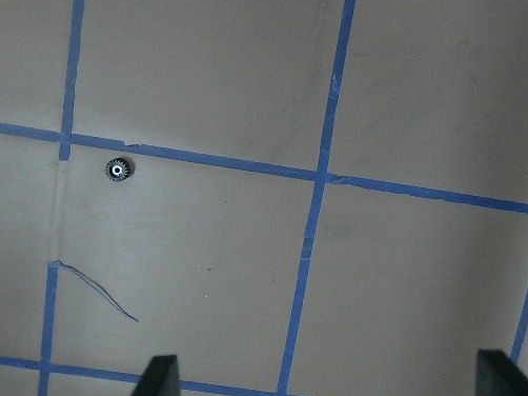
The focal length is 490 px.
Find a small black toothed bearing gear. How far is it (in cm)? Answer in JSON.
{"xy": [119, 169], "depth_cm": 46.5}
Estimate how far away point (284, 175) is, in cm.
47.7
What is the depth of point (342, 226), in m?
0.488
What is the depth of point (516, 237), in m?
0.496
